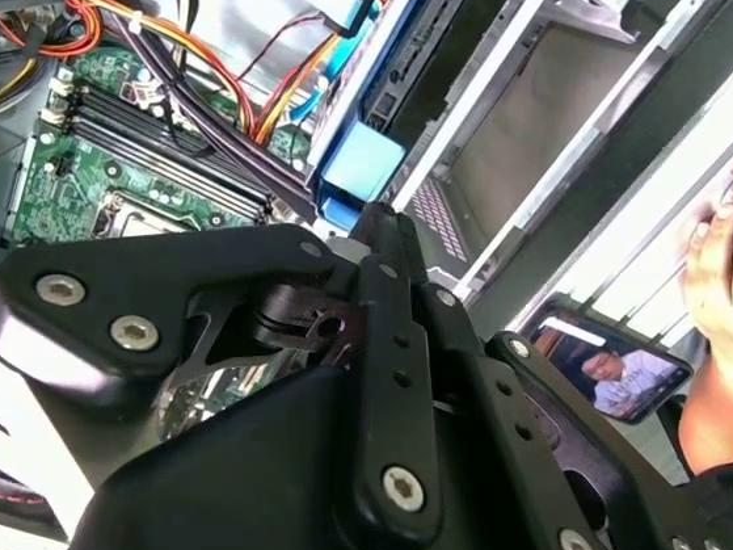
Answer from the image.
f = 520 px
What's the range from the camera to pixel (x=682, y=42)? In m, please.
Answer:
0.169 m
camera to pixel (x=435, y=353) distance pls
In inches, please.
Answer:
4.4 in
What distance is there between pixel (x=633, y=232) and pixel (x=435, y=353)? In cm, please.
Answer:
34.8 cm
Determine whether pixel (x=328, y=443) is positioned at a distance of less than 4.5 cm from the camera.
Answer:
no
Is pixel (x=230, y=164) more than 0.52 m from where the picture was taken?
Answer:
no
